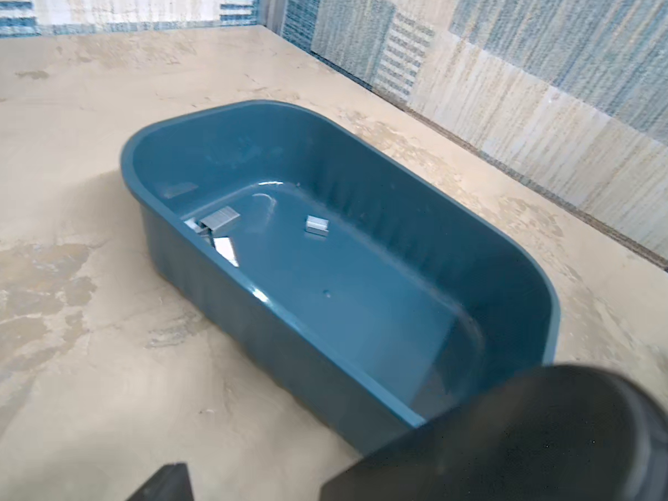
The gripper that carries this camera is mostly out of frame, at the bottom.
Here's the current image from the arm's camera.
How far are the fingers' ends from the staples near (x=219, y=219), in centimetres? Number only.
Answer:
21.2
